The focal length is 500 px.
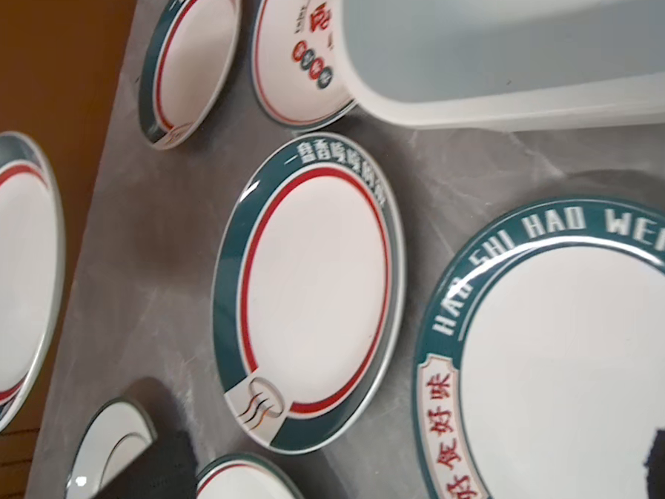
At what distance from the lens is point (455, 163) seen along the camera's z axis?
300 mm

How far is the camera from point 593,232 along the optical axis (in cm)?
22.1

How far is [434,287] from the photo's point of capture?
30.3 centimetres

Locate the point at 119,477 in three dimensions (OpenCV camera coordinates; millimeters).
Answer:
(-32, 33, 92)

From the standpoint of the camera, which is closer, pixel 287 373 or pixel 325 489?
pixel 325 489

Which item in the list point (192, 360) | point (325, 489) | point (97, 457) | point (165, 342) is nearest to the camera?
point (325, 489)

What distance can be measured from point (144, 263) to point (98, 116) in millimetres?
287

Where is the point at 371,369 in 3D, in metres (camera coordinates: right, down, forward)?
(0.026, 0.064, 0.308)

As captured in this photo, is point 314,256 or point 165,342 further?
point 165,342

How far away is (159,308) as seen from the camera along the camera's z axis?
0.556 metres

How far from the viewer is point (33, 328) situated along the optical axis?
39.5 cm

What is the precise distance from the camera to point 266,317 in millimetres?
417

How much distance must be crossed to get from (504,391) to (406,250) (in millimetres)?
103

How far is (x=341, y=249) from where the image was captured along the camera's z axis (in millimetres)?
369

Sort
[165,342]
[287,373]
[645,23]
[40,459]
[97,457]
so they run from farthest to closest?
[40,459]
[97,457]
[165,342]
[287,373]
[645,23]

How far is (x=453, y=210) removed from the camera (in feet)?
0.977

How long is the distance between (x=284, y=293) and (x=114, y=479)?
1.043 feet

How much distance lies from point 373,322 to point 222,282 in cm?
15.9

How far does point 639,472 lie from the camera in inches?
8.11

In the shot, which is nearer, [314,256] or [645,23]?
[645,23]

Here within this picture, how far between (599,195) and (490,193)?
64mm

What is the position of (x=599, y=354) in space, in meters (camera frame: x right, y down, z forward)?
(0.123, 0.045, 0.222)

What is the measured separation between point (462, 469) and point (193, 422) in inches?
11.18
